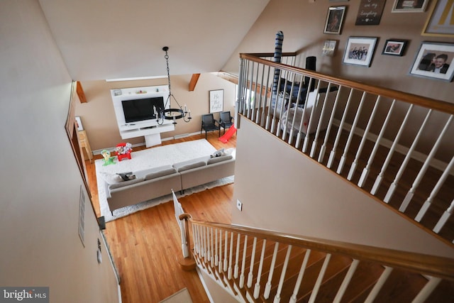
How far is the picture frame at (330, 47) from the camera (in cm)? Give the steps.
Edge pixels: (330, 39), (330, 56)
Physical span ≈ 23.6 cm
Span in pixels = 56 − 39 = 17 px
Focal length ≈ 220 px
Depth = focal length × physical span / span in pixels = 220 × 23.6 / 17 = 305.4 cm
